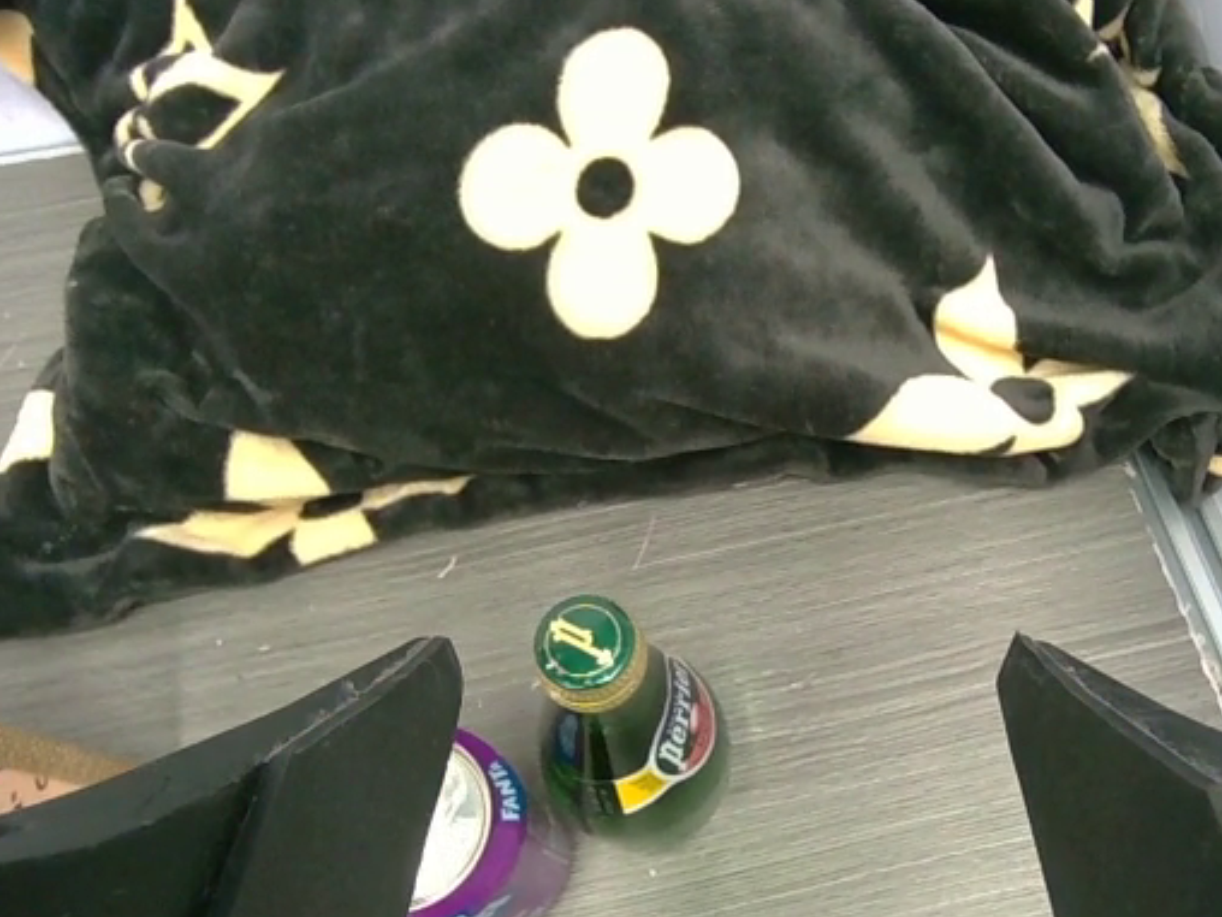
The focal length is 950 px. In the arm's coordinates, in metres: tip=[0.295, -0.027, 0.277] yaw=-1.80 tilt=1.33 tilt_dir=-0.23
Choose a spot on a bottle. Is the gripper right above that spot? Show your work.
Bottle: pixel (638, 752)
Going straight down, the gripper lands at: (740, 874)
Gap right in the picture ≈ -0.029 m
Gap up in the picture ≈ 0.017 m
Picture right, in the arm's axes = (cos(yaw), sin(yaw)) = (cos(-1.80), sin(-1.80)) = (-0.227, -0.974)
Picture up, in the arm's axes = (-sin(yaw), cos(yaw)) = (0.974, -0.227)
Move = gap right × picture right + gap up × picture up = -0.029 × (-0.227, -0.974) + 0.017 × (0.974, -0.227) = (0.023, 0.024) m
New position = tip + move = (0.295, -0.027) + (0.023, 0.024) = (0.318, -0.003) m
Distance to move = √(0.023² + 0.024²) = 0.033 m
Lined up (within 0.02 m)? 0.033 ≥ 0.02, so no
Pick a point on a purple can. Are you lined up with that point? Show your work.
Purple can: pixel (494, 872)
Going straight down, the gripper lands at: (740, 874)
Gap right in the picture ≈ -0.075 m
Gap up in the picture ≈ -0.012 m
Picture right, in the arm's axes = (cos(yaw), sin(yaw)) = (cos(-1.80), sin(-1.80)) = (-0.227, -0.974)
Picture up, in the arm's axes = (-sin(yaw), cos(yaw)) = (0.974, -0.227)
Move = gap right × picture right + gap up × picture up = -0.075 × (-0.227, -0.974) + (-0.012) × (0.974, -0.227) = (0.005, 0.076) m
New position = tip + move = (0.295, -0.027) + (0.005, 0.076) = (0.300, 0.049) m
Distance to move = √(0.005² + 0.076²) = 0.076 m
Lined up (within 0.02 m)? 0.076 ≥ 0.02, so no
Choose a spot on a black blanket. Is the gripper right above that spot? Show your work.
Black blanket: pixel (467, 239)
Going straight down, the gripper lands at: (740, 874)
Gap right in the picture ≈ -0.100 m
Gap up in the picture ≈ 0.206 m
Picture right, in the arm's axes = (cos(yaw), sin(yaw)) = (cos(-1.80), sin(-1.80)) = (-0.227, -0.974)
Picture up, in the arm's axes = (-sin(yaw), cos(yaw)) = (0.974, -0.227)
Move = gap right × picture right + gap up × picture up = -0.100 × (-0.227, -0.974) + 0.206 × (0.974, -0.227) = (0.223, 0.051) m
New position = tip + move = (0.295, -0.027) + (0.223, 0.051) = (0.518, 0.024) m
Distance to move = √(0.223² + 0.051²) = 0.229 m
Lined up (within 0.02 m)? 0.229 ≥ 0.02, so no
